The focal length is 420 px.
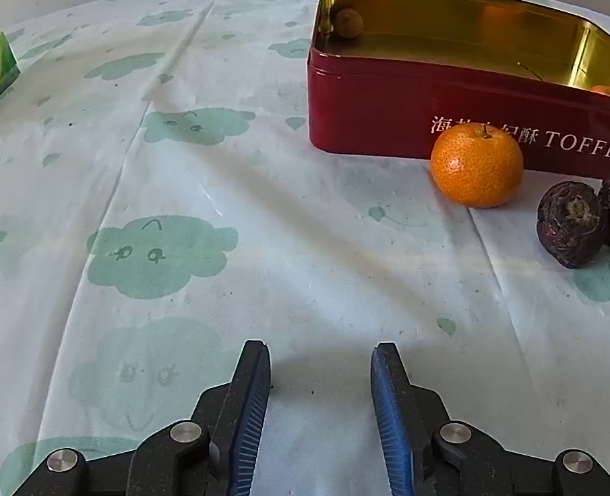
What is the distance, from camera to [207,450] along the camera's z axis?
0.074 meters

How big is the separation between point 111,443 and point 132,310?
5.1 centimetres

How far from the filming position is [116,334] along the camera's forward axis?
13.8 centimetres

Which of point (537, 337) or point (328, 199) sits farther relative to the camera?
point (328, 199)

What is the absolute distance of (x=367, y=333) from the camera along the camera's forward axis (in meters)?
0.137

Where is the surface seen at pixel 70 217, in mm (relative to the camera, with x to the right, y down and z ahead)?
(-115, -15, 179)

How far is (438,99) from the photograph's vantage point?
0.174m

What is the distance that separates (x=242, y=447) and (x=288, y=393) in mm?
46

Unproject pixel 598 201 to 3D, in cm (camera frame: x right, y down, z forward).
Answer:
(12.6, -2.0, 14.5)

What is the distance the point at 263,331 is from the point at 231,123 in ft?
0.437

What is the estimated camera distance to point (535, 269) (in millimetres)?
151

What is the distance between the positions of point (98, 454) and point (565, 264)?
0.190 m

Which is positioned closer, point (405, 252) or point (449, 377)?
point (449, 377)

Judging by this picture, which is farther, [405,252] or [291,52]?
[291,52]

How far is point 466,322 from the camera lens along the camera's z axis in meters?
0.138

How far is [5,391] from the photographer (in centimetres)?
12.0

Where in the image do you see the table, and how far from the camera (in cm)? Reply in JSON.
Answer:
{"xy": [154, 255], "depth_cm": 16.2}

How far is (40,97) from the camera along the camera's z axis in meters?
0.273
